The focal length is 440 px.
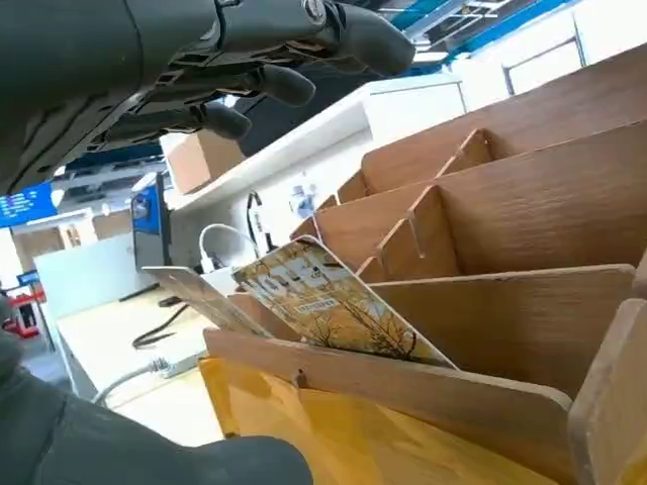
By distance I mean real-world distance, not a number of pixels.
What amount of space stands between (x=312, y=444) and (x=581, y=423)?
11.3cm

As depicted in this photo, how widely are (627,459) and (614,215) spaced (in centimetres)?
10.4

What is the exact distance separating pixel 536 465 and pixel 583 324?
0.130ft

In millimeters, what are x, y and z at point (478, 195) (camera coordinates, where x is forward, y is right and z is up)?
(195, 68, 21)

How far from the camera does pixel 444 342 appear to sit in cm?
14.3

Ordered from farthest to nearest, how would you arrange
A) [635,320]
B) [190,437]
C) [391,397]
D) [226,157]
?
[226,157]
[190,437]
[391,397]
[635,320]

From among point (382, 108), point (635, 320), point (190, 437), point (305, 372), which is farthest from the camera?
point (382, 108)

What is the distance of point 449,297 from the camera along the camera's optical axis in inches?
5.31

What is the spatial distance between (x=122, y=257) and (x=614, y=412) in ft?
5.327

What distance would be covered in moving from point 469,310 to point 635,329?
0.161 feet

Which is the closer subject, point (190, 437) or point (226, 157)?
point (190, 437)

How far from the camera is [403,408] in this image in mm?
118

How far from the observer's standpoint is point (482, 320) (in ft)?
0.425

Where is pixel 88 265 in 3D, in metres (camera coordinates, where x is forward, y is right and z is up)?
(1.484, -0.822, -0.080)

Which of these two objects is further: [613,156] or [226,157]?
[226,157]

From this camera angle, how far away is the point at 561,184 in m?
0.169

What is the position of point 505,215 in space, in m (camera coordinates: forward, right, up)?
(0.189, 0.078, 0.011)

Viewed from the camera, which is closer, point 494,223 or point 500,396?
point 500,396

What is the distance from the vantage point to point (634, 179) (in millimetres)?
151

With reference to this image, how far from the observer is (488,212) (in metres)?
0.194

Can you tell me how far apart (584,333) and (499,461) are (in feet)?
0.130

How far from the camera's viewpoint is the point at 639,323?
0.087m

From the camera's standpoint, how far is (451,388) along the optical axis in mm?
102
